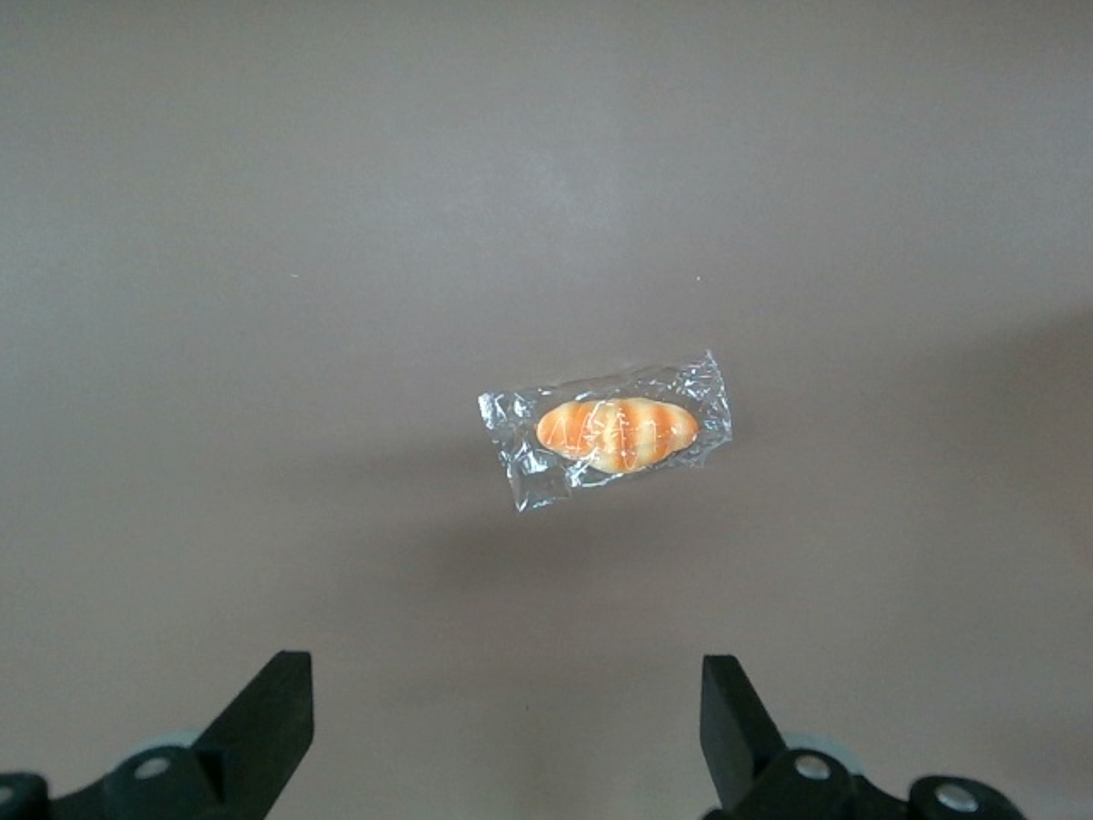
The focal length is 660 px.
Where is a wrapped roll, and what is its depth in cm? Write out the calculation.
Position in the image: (610, 431)
Opposite edges: (537, 436), (695, 436)
Size in pixels = 695 - 537 = 158 px
True size ≈ 13.5 cm
Depth = focal length * true size / size in pixels = 660 * 13.5 / 158 = 56.4 cm
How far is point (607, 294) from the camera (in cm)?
55.7
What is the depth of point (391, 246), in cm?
54.5
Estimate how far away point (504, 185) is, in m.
0.538
